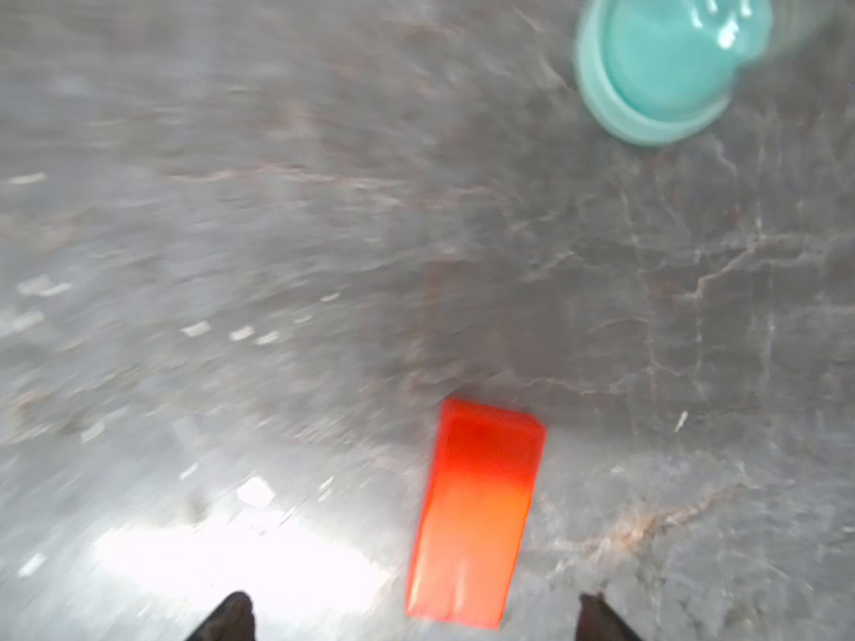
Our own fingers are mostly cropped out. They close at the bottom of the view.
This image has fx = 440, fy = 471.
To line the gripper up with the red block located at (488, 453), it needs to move 1.8 centimetres to the right.
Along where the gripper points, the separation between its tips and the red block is 3.6 centimetres.
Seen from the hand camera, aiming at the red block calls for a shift up.
